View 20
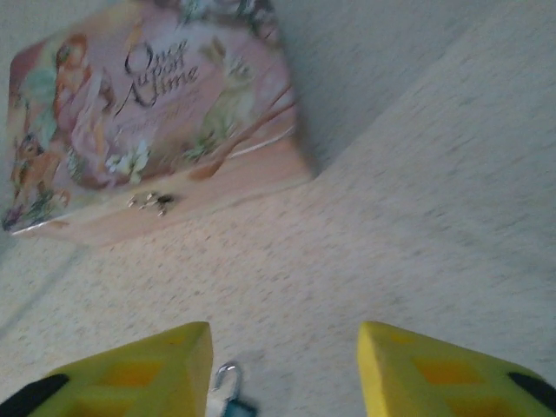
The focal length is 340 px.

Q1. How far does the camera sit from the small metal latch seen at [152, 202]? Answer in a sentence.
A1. I'd say 250 millimeters.

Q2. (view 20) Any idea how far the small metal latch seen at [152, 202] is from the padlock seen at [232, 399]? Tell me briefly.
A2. About 162 millimeters.

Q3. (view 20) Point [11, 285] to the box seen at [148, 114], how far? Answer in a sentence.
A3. I'd say 263 millimeters.

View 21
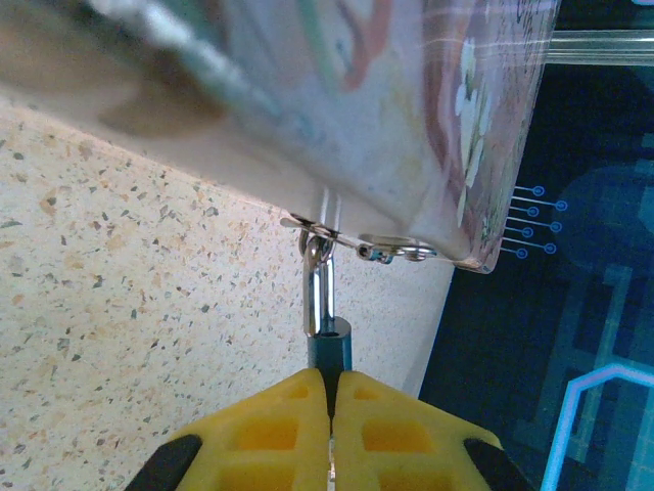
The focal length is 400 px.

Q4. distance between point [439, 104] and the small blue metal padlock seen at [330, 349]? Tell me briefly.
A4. ~55 millimeters

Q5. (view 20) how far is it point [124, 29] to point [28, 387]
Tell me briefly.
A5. Somewhere around 289 millimeters.

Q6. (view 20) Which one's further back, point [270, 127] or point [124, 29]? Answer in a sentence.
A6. Point [124, 29], it's more distant.

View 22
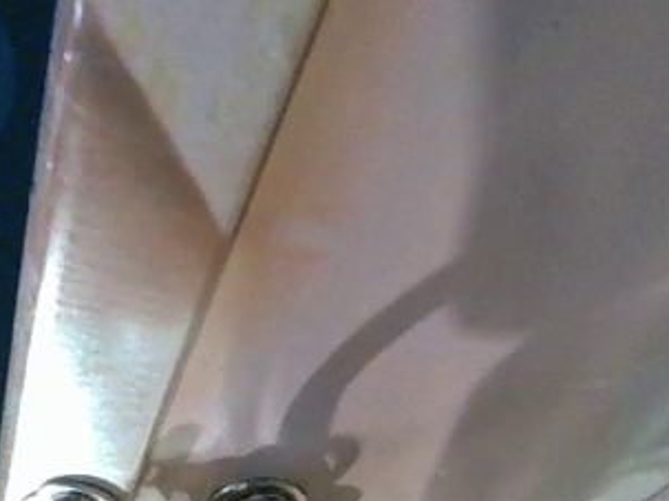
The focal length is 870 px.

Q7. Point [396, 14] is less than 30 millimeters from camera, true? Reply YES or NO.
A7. NO

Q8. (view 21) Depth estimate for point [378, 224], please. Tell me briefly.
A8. About 71 millimeters.

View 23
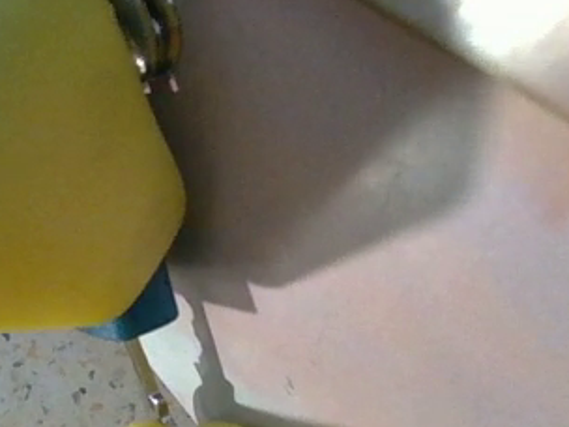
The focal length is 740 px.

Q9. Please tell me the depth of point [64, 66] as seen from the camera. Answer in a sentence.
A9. That's 51 millimeters.

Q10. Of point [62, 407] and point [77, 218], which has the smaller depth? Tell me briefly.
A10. Point [77, 218], it seems.

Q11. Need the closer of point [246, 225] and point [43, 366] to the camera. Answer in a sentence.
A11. Point [246, 225] is the nearer one.

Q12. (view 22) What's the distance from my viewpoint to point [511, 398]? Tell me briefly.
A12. Approximately 91 millimeters.

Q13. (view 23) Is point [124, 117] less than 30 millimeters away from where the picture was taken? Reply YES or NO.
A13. NO

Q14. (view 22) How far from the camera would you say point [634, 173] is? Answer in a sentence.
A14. I'd say 68 millimeters.

